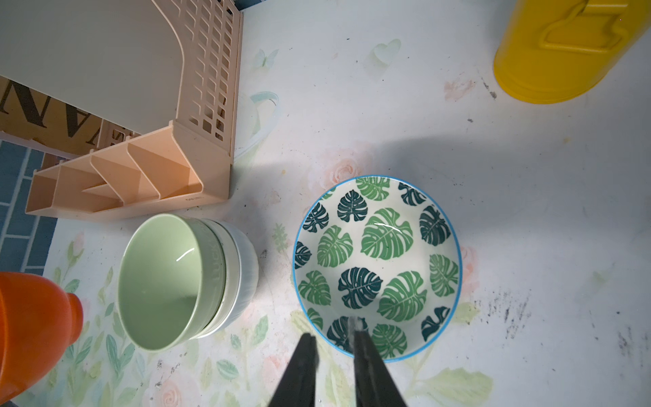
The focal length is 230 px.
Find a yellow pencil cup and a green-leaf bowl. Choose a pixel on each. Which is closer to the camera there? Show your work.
Yellow pencil cup: pixel (550, 52), depth: about 17.9 cm
Green-leaf bowl: pixel (377, 264), depth: about 21.3 cm
Comparison: 17.9 < 21.3
Closer to the camera: yellow pencil cup
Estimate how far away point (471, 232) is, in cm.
22.5
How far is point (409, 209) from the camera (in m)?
0.188
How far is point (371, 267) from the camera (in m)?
0.214
